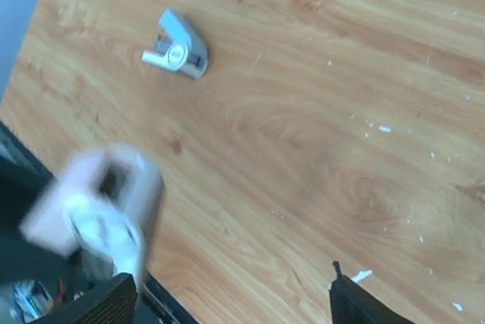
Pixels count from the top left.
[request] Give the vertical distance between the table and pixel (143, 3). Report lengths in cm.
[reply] 0.0
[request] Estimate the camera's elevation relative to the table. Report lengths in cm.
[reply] 31.0
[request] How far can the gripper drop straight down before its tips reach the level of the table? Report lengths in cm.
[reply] 19.1
